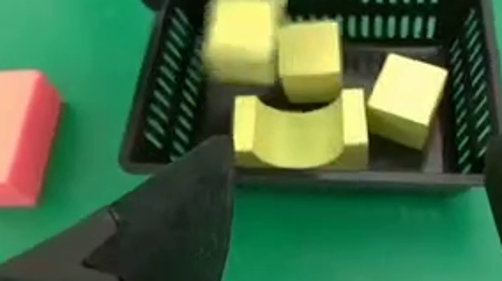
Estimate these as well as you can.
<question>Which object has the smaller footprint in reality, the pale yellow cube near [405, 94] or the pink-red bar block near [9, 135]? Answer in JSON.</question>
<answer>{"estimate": "pale yellow cube"}</answer>
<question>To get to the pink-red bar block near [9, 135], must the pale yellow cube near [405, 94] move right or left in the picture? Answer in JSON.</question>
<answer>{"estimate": "left"}</answer>
